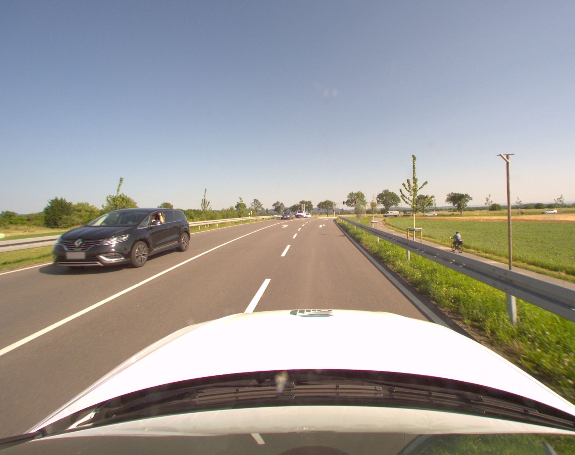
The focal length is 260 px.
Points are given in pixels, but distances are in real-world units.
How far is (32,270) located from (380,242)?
11246 mm

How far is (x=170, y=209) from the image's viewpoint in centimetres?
1007

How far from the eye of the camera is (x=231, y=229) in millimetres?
23154

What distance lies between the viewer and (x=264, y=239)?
14551 millimetres

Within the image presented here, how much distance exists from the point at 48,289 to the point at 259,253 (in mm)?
5516

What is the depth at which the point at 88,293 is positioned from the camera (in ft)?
17.8

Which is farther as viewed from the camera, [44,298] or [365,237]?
[365,237]

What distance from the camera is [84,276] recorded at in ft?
22.5

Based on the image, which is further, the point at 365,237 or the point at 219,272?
the point at 365,237

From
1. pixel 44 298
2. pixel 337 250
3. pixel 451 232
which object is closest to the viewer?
pixel 44 298

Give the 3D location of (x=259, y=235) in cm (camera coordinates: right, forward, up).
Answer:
(-180, 1748, -46)

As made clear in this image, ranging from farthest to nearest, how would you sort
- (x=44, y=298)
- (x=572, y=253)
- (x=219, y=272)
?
1. (x=572, y=253)
2. (x=219, y=272)
3. (x=44, y=298)

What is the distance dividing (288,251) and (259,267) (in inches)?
111

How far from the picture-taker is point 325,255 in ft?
29.7

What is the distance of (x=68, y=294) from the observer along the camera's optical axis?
5333 mm

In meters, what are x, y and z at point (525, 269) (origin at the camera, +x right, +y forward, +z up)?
(13.72, 14.12, -2.38)

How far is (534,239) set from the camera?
24.5 metres

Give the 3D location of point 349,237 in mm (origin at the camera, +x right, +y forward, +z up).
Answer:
(3588, 14761, -576)

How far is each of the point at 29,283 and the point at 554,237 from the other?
122ft

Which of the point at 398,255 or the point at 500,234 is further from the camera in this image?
the point at 500,234

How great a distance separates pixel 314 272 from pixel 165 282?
11.2ft

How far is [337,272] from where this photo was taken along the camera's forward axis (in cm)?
654

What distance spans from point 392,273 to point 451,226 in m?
43.2
